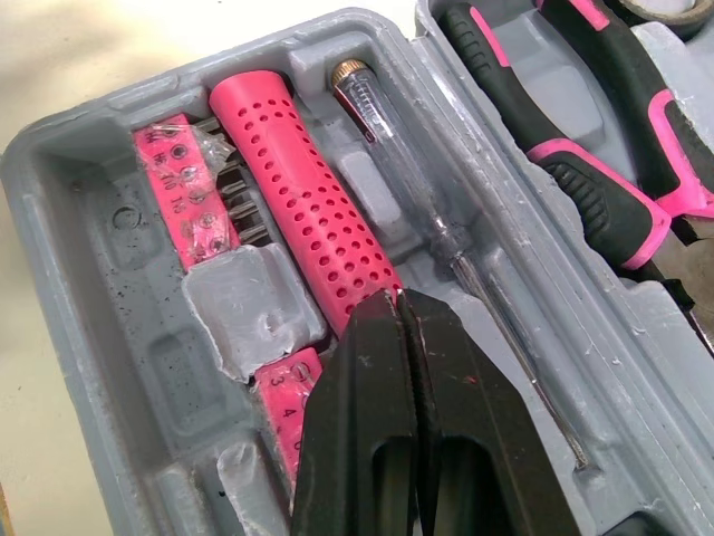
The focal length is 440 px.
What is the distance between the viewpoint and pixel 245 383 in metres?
0.11

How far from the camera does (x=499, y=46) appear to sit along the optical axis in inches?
5.30

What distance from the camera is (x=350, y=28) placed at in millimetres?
133

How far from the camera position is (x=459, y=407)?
61mm

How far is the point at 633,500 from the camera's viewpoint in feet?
0.34

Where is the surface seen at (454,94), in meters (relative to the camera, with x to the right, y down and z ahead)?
(0.030, -0.052, 0.129)

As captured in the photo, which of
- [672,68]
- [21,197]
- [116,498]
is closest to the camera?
[116,498]

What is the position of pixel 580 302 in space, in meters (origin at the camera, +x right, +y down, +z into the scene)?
(0.058, 0.008, 0.111)

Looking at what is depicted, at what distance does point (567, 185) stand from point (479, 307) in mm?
46

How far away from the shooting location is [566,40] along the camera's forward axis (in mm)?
147

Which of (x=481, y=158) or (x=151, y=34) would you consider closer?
(x=481, y=158)

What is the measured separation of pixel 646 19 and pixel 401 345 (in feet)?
0.50

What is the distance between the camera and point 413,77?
12.9 centimetres

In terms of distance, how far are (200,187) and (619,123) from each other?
0.13 meters

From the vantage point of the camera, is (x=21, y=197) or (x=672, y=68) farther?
(x=672, y=68)

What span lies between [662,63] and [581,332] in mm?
98

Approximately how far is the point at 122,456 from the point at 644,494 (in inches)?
4.88

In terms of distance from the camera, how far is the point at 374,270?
0.375ft

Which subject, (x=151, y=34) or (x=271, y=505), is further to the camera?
(x=151, y=34)

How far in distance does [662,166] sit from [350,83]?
0.10 metres

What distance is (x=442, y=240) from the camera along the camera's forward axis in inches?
4.84

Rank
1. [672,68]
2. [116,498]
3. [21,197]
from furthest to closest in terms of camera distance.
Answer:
[672,68] → [21,197] → [116,498]

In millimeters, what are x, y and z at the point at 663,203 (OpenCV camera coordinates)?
(89, -19, 124)
